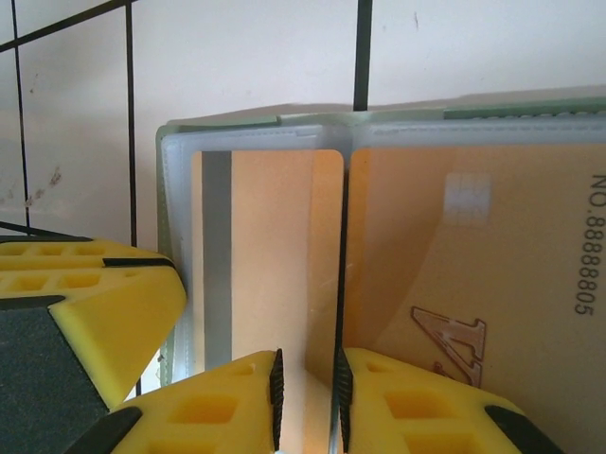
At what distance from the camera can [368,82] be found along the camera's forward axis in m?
0.095

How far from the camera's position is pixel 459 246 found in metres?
0.078

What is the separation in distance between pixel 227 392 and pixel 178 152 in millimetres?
89

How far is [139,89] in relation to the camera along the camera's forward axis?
14.4cm

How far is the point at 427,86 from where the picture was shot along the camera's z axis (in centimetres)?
8.7

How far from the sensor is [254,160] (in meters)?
0.103

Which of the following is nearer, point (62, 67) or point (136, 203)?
point (136, 203)

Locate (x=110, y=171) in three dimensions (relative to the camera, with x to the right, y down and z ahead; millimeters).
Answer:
(-83, -26, 160)

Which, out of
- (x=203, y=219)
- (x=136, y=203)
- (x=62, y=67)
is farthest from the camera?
(x=62, y=67)

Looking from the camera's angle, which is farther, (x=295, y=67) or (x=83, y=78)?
(x=83, y=78)

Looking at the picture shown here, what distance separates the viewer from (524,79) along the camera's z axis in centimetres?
7.7

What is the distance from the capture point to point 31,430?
0.309 ft

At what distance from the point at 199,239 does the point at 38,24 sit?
15.4 centimetres

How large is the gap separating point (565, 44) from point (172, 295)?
0.390 ft

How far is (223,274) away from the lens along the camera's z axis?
0.114 meters

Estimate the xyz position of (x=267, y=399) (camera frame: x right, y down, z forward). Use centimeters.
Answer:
(-0.7, 3.3, 7.2)

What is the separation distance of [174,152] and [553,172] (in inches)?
4.47

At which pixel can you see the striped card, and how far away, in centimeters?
(275, 255), 10.1 centimeters
